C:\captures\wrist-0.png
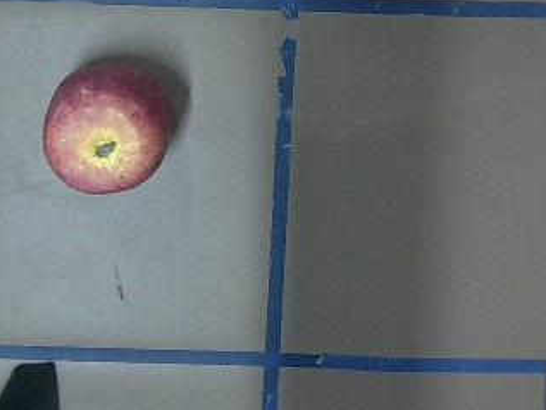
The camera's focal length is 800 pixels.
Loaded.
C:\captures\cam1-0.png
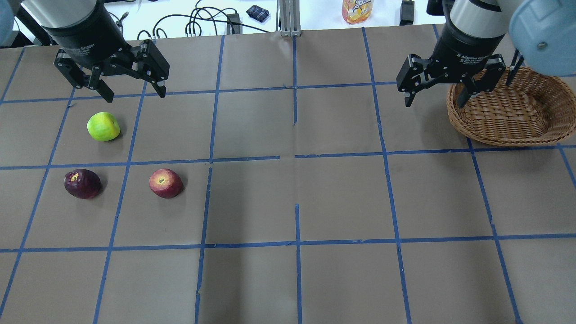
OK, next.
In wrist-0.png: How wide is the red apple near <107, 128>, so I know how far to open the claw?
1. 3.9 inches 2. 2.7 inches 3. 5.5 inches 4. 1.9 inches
2
